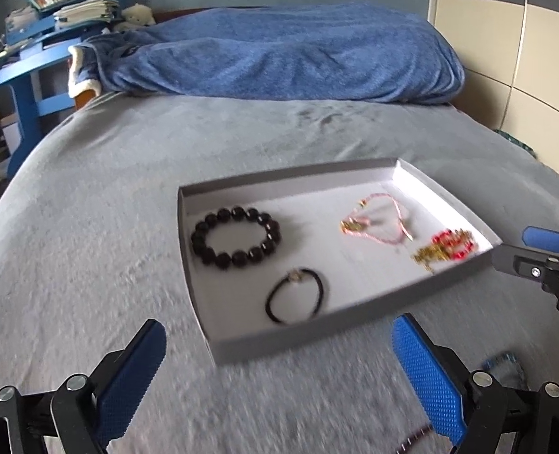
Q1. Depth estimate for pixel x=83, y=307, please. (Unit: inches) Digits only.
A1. 7.9

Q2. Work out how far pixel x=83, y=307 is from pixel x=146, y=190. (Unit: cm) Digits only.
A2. 19.2

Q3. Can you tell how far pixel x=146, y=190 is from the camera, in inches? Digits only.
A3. 13.9

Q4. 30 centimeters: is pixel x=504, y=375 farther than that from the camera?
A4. No.

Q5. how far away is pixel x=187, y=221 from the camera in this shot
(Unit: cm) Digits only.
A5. 29.4

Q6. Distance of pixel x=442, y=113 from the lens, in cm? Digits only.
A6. 84.0

